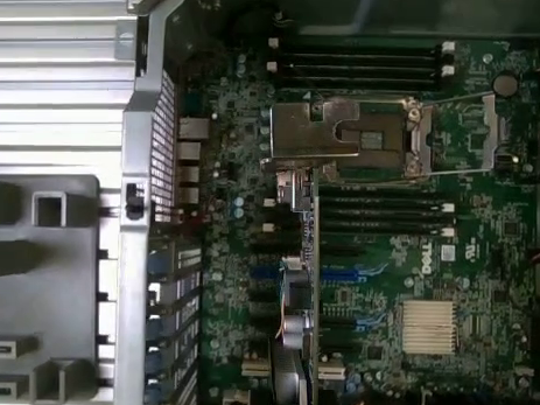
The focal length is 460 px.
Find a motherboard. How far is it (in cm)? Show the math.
Pixel: (429, 256)
Endpoints: (358, 48), (366, 388)
Size in the image = sqrt((366 - 358)**2 + (388 - 48)**2) = 340 px
Actual size ~ 29.4 cm
Distance from the camera = focal length * actual size / size in the image = 460 * 29.4 / 340 = 39.8 cm
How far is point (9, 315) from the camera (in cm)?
41.7
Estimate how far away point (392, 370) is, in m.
0.393
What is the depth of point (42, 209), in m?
0.387
